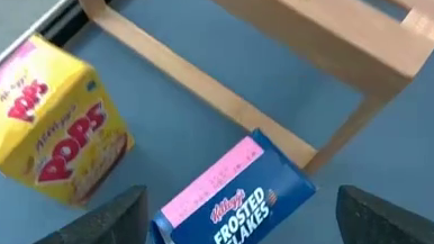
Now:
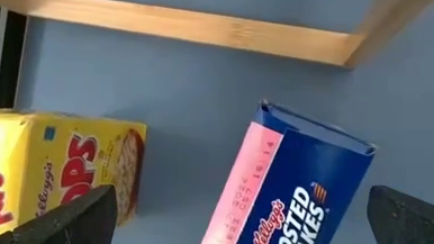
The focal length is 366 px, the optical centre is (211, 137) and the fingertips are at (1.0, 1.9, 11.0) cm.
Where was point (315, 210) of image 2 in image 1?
[263, 208]
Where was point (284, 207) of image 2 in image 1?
[244, 196]
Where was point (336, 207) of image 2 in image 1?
[278, 214]
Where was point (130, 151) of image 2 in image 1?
[115, 150]
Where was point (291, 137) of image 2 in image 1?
[269, 155]
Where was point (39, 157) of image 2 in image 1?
[74, 97]
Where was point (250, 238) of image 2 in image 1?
[210, 208]
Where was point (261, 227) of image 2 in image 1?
[222, 203]
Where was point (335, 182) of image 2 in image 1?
[285, 197]
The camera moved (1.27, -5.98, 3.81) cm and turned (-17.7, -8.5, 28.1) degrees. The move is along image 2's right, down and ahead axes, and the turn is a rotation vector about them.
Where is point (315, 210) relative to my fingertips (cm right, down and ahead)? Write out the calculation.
Match in image 1: (263, 208)
Lens distortion: small
Corrected for the turn = (263, 208) rotated by (17.7, 8.5, -28.1) degrees = (319, 51)
Shift in y = 51 - 210 = -159 px
Pixels from centre = 51 - 137 = -86 px
Depth = (focal length * move down - pixels from centre * move ahead) / shift = (366 * (-5.98) - (-86) * 3.81) / (-159) = (-2188.68 - (-327.66)) / (-159) = -1861.02 / (-159) = 11.7 cm
Right of the camera = (x - centre x) * depth / focal length = (315 - 211) * 11.7 / 366 = 3.3 cm
Down from the camera = (y - centre y) * depth / focal length = (210 - 137) * 11.7 / 366 = 2.3 cm
From the fingertips = (right, down, depth) - fingertips = (3.3, 2.3, 11.7) - (1.0, 1.9, 11.0) = (2.3, 0.4, 0.7) cm
Between the fingers? maybe
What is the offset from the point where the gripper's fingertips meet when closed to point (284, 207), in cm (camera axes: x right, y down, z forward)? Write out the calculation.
Match in image 1: (244, 196)
Lens distortion: small
Corrected for the turn = (244, 196) rotated by (17.7, 8.5, -28.1) degrees = (296, 49)
Shift in y = 49 - 207 = -158 px
Pixels from centre = 49 - 137 = -88 px
Depth = (focal length * move down - pixels from centre * move ahead) / shift = (366 * (-5.98) - (-88) * 3.81) / (-158) = (-2188.68 - (-335.28)) / (-158) = -1853.4 / (-158) = 11.7 cm
Right of the camera = (x - centre x) * depth / focal length = (284 - 211) * 11.7 / 366 = 2.3 cm
Down from the camera = (y - centre y) * depth / focal length = (207 - 137) * 11.7 / 366 = 2.2 cm
From the fingertips = (right, down, depth) - fingertips = (2.3, 2.2, 11.7) - (1.0, 1.9, 11.0) = (1.3, 0.3, 0.7) cm
Between the fingers? maybe
